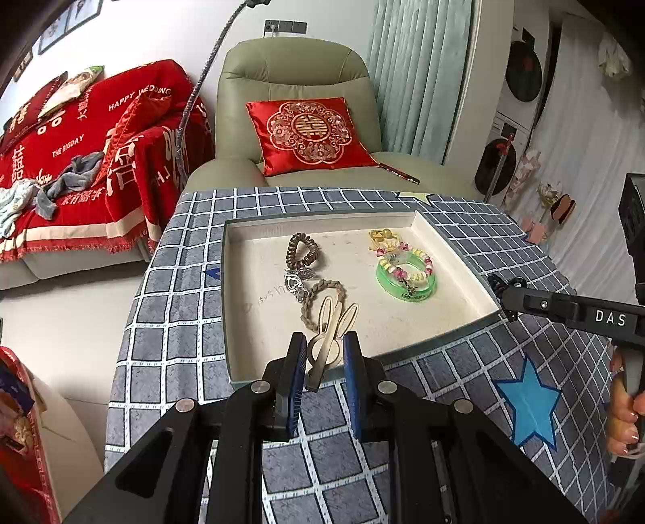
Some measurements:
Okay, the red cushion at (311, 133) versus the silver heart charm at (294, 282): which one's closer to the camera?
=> the silver heart charm
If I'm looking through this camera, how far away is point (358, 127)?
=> 97.9 centimeters
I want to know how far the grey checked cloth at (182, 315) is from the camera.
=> 22.6 centimeters
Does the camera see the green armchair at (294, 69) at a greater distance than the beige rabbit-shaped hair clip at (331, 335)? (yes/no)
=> yes
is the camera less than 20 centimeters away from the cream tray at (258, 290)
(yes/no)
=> no
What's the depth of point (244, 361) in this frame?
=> 19.8 centimeters
